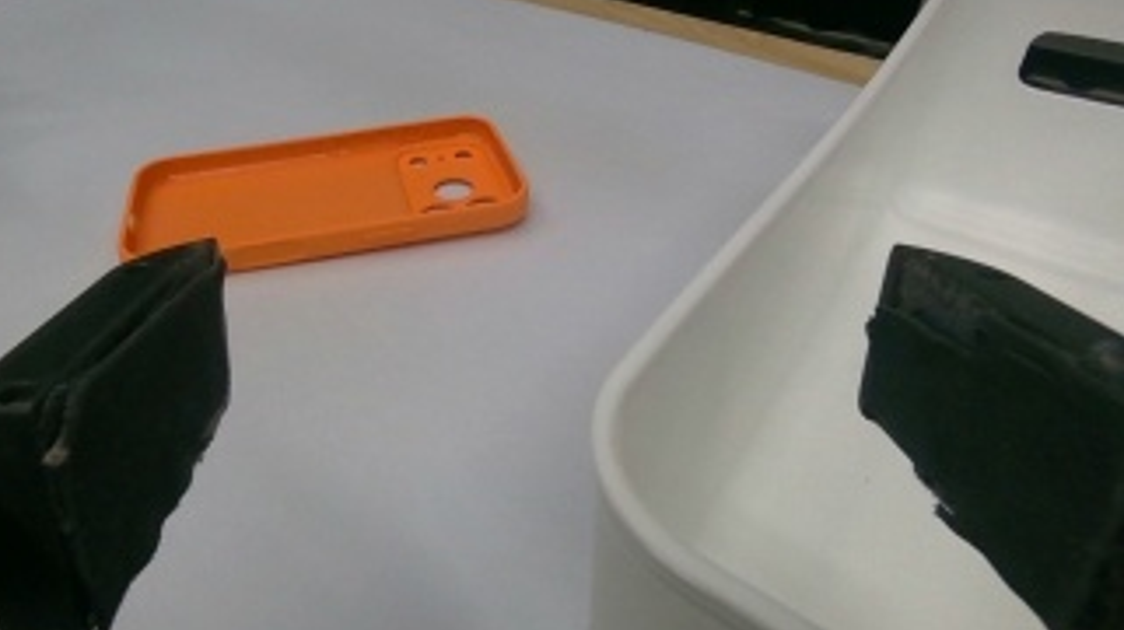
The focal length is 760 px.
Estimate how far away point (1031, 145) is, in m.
0.275
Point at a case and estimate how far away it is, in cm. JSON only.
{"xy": [323, 194], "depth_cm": 31.2}
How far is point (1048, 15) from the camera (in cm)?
25.6
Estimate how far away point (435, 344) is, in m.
0.243
